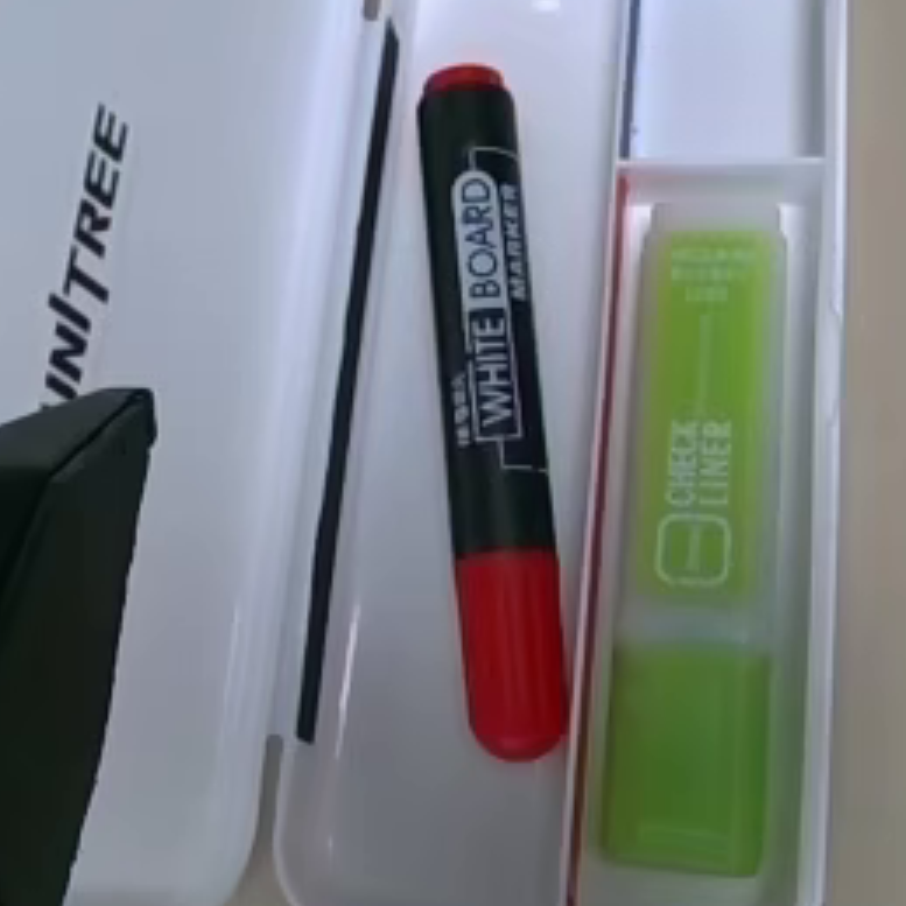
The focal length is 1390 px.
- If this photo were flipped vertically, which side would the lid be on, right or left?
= left
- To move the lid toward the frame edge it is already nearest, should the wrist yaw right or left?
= right
